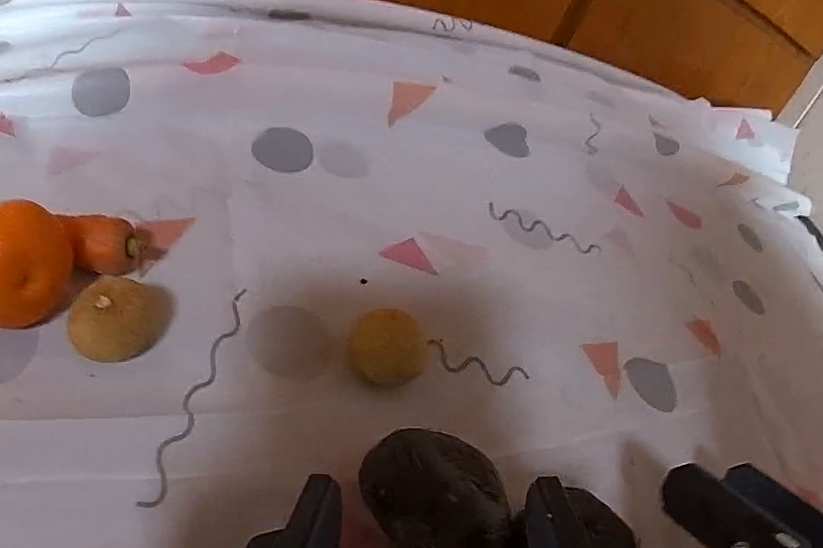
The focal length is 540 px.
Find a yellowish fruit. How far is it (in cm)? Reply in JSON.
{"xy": [386, 346], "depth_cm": 17.2}
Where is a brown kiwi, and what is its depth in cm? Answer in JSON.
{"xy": [117, 317], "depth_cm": 13.7}
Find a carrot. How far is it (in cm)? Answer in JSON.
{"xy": [107, 241], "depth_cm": 15.5}
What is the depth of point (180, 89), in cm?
21.8
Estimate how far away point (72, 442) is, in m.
0.127
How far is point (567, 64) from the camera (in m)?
0.426
